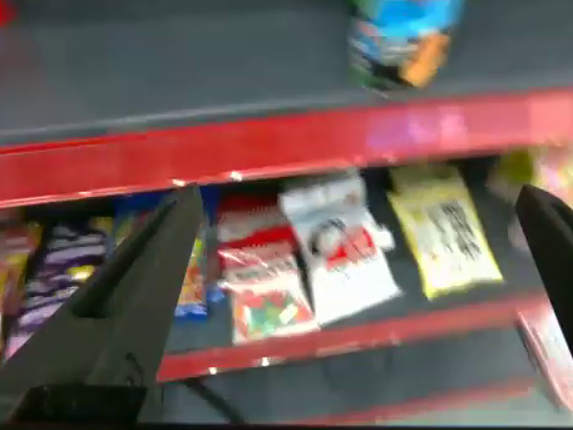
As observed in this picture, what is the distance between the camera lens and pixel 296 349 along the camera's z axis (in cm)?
61.6

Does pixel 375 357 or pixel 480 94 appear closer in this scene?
pixel 480 94

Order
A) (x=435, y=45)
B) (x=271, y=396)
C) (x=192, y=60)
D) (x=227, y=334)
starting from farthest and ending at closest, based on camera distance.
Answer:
(x=271, y=396) > (x=227, y=334) > (x=192, y=60) > (x=435, y=45)

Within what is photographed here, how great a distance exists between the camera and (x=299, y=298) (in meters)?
0.622

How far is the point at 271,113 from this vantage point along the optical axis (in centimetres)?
27.7

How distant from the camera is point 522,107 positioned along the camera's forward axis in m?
0.284

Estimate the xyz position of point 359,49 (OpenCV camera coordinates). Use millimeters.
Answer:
(50, -112, 275)

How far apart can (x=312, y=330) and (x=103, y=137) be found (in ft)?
1.409

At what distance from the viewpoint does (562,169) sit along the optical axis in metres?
0.562

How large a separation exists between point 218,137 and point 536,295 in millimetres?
600

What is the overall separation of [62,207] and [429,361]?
82.3 centimetres

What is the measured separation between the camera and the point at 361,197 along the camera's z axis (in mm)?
689

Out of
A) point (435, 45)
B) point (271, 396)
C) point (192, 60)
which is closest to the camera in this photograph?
point (435, 45)

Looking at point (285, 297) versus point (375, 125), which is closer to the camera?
point (375, 125)

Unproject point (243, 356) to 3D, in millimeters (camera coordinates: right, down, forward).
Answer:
(-60, 207, 615)

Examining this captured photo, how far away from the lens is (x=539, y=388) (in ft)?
3.026

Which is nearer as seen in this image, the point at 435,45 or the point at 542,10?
the point at 435,45

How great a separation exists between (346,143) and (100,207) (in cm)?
59.6

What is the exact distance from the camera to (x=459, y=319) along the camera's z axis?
2.076 feet

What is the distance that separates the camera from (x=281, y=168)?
0.289 metres

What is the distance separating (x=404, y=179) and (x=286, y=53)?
1.573 feet

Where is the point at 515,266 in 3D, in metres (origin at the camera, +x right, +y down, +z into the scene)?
(0.382, 0.086, 0.656)

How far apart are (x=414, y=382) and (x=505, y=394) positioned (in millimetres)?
214
